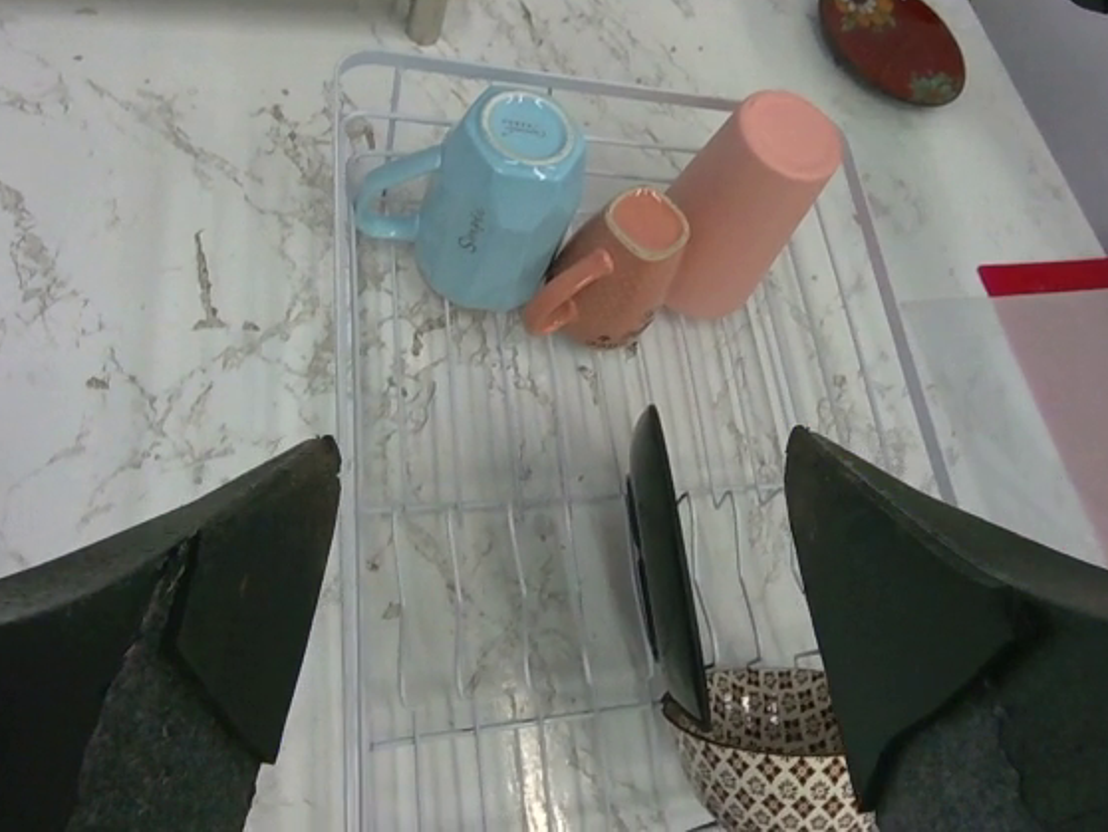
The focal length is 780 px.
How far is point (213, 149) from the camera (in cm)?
46.5
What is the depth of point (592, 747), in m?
0.398
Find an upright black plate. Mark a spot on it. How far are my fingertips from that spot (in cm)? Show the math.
Where the fingertips would meet: pixel (560, 455), depth ≈ 14.9 cm
Upright black plate: pixel (656, 556), depth ≈ 31.2 cm
Forward = object depth - fingertip depth = 31.2 - 14.9 = 16.3 cm
Right of the fingertips ≈ 3.7 cm
Down from the fingertips ≈ 6.1 cm
Distance = √(forward² + right² + down²) = √(16.3² + 3.7² + 6.1²) = 17.8 cm
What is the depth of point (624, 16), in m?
0.630
